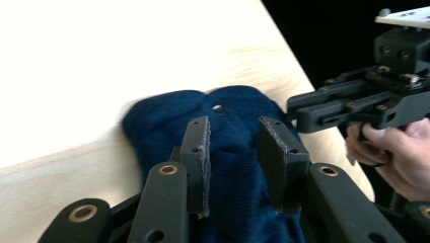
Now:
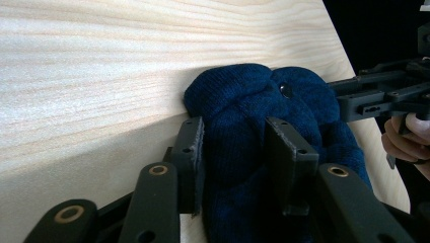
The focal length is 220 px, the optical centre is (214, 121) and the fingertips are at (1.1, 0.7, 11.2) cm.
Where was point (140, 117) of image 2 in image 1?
[80, 145]
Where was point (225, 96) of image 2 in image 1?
[150, 122]
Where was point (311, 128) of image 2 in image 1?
[237, 138]
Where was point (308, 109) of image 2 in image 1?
[240, 122]
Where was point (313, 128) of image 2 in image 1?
[240, 138]
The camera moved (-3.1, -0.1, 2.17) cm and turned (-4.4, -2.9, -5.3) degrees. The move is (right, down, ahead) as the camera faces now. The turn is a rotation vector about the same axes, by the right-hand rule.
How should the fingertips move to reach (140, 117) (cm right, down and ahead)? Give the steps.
In image 1: (80, 145)
Lens distortion: small
Without the rotation = (80, 145) rotated by (4.4, 2.9, 5.3) degrees = (94, 116)
Shift in x = 94 - 140 = -46 px
Pixels from centre = 94 - 214 = -120 px
Depth = (focal length * move right - pixels from centre * move ahead) / shift = (220 * (-3.1) - (-120) * 2.17) / (-46) = (-682 - (-260.4)) / (-46) = -421.6 / (-46) = 9.2 cm
Right of the camera = (x - centre x) * depth / focal length = (140 - 214) * 9.2 / 220 = -3.1 cm
Down from the camera = (y - centre y) * depth / focal length = (117 - 121) * 9.2 / 220 = -0.2 cm
From the fingertips = (right, down, depth) - fingertips = (-3.1, -0.2, 9.2) - (1.1, 0.7, 11.2) = (-4.2, -0.9, -2.0) cm
Between the fingers? maybe
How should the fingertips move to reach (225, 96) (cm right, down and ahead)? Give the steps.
In image 1: (150, 122)
Lens distortion: small
Without the rotation = (150, 122) rotated by (4.4, 2.9, 5.3) degrees = (163, 100)
Shift in x = 163 - 225 = -62 px
Pixels from centre = 163 - 214 = -51 px
Depth = (focal length * move right - pixels from centre * move ahead) / shift = (220 * (-3.1) - (-51) * 2.17) / (-62) = (-682 - (-110.67)) / (-62) = -571.33 / (-62) = 9.2 cm
Right of the camera = (x - centre x) * depth / focal length = (225 - 214) * 9.2 / 220 = 0.5 cm
Down from the camera = (y - centre y) * depth / focal length = (96 - 121) * 9.2 / 220 = -1.0 cm
From the fingertips = (right, down, depth) - fingertips = (0.5, -1.0, 9.2) - (1.1, 0.7, 11.2) = (-0.6, -1.7, -2.0) cm
Between the fingers? no
